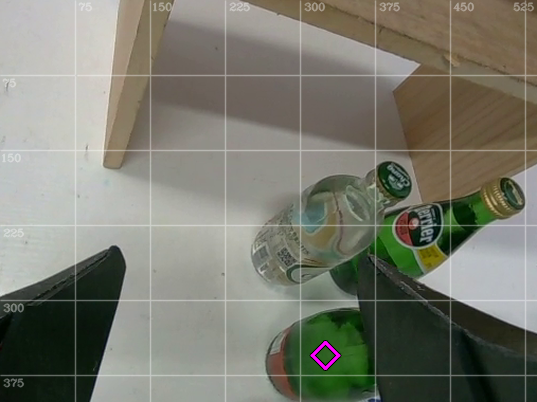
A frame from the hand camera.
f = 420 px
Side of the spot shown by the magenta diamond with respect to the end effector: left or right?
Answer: right
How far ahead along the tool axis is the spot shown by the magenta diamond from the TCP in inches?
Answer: 0.9 inches
